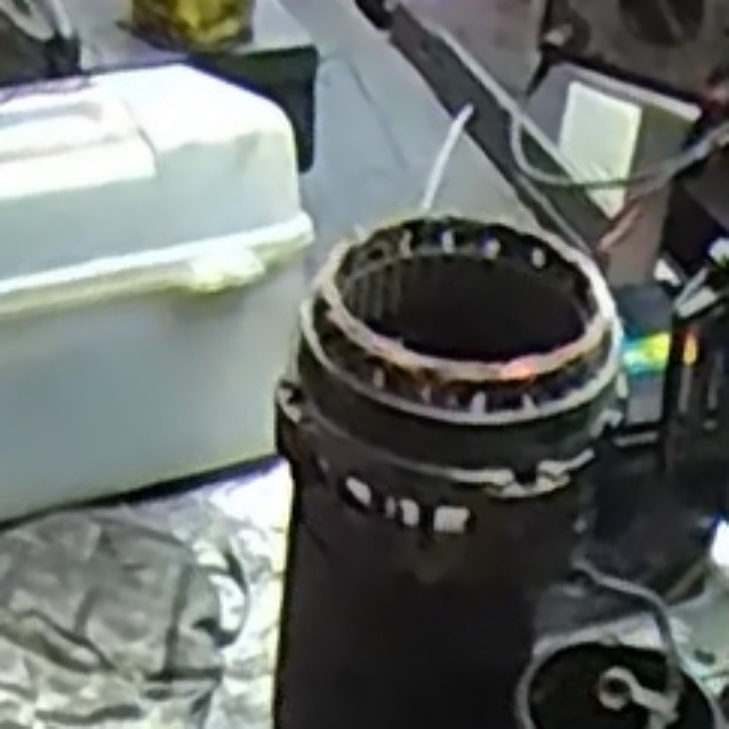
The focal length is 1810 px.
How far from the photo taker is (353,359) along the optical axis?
69.0cm

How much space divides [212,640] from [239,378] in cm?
13.3

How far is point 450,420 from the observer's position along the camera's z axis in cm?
67.9

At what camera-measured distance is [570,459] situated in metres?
0.70

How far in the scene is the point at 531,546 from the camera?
717mm

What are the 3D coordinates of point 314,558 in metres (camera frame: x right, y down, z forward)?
(-0.021, 0.080, 0.766)

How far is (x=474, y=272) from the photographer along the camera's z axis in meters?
0.76

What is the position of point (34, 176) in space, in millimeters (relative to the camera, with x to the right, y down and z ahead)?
(-159, -90, 863)

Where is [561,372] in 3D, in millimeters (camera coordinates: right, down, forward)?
(74, 2, 687)

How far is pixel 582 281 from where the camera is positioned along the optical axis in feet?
2.43

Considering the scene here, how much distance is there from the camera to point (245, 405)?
0.93m

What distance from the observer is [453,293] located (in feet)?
2.50

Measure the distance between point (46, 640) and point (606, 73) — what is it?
373mm

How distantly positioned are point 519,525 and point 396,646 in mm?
87

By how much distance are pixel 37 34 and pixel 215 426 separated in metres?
0.26

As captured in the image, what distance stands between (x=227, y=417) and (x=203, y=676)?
138 millimetres

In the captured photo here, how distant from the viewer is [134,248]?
0.88m

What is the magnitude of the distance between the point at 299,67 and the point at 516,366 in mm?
464
